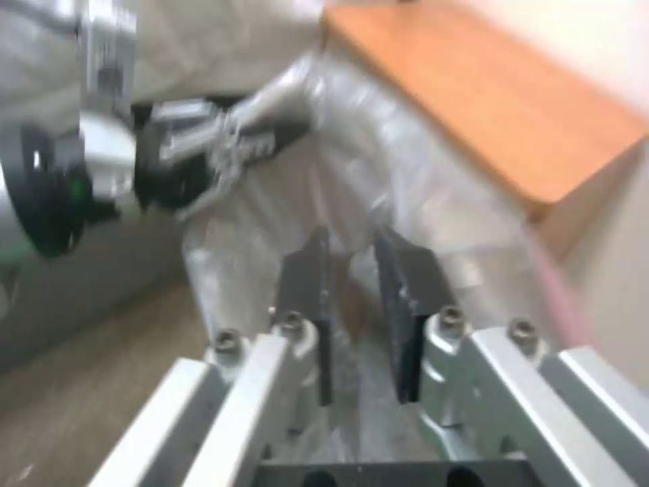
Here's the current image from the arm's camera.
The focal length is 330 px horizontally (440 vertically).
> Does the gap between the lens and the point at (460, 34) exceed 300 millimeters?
Yes
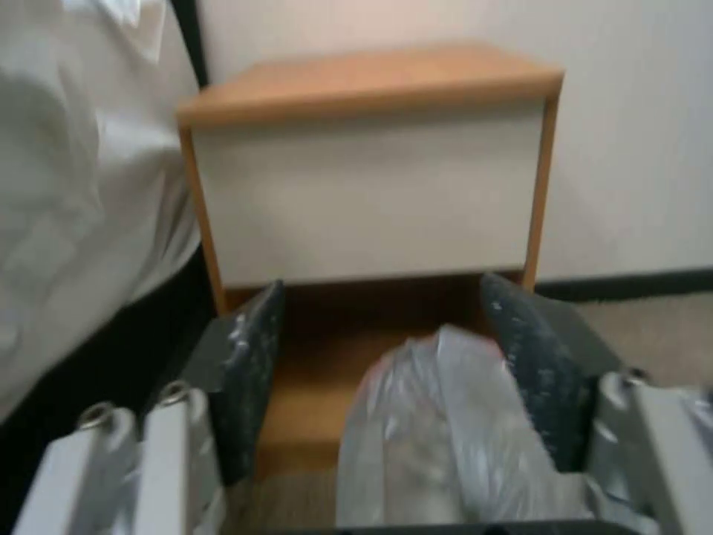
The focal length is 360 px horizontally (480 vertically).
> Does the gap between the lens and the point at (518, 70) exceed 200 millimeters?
Yes
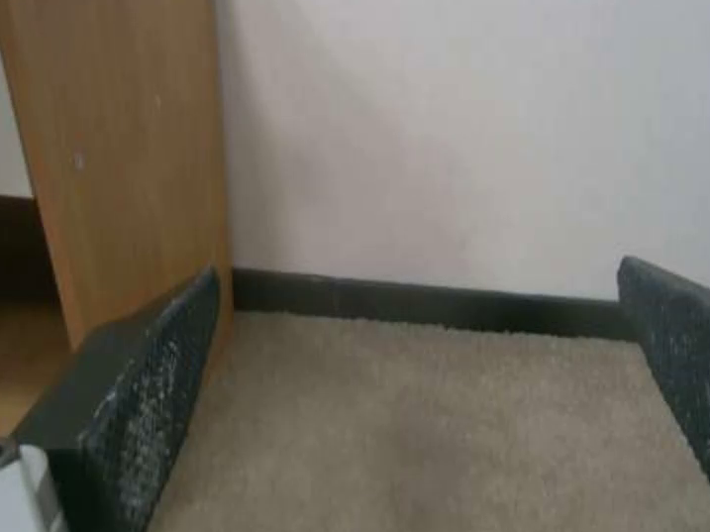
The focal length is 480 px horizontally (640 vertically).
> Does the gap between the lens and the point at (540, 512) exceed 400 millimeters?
Yes
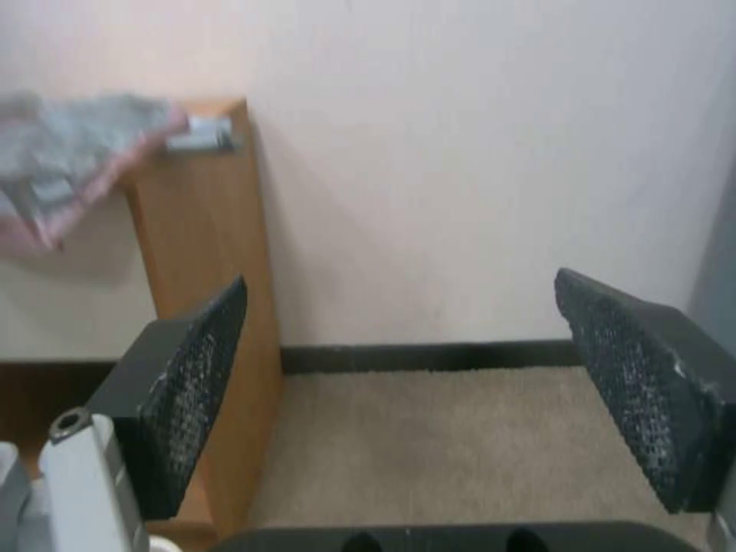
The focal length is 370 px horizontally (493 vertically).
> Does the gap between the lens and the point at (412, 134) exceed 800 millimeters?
No
